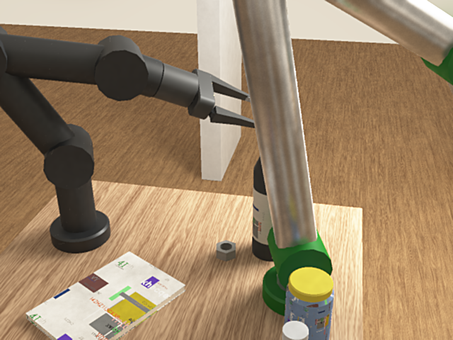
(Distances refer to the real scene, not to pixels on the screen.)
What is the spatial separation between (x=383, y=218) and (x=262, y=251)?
1.553m

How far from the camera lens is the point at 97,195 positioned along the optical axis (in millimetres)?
1319

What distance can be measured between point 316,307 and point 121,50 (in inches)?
20.60

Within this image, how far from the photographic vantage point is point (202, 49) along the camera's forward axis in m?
2.500

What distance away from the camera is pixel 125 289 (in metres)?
1.006

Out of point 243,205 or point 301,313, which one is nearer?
point 301,313

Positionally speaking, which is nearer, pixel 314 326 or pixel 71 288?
pixel 314 326

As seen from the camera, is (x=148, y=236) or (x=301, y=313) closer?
(x=301, y=313)

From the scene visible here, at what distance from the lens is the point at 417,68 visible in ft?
14.358

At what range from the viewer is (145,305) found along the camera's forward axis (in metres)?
0.968

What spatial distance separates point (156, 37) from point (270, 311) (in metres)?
4.535

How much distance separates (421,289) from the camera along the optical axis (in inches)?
82.08

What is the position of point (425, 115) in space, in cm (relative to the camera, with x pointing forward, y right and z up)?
(355.0, 126.9, 34.9)

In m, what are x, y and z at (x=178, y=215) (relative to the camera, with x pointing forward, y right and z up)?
(1.242, -0.108, -0.102)

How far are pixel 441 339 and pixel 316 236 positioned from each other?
1177 millimetres

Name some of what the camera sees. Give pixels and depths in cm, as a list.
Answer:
- jar [311, 301]: 79.2 cm
- book [107, 302]: 97.6 cm

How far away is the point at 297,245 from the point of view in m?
0.908

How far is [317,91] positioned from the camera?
393.0 cm
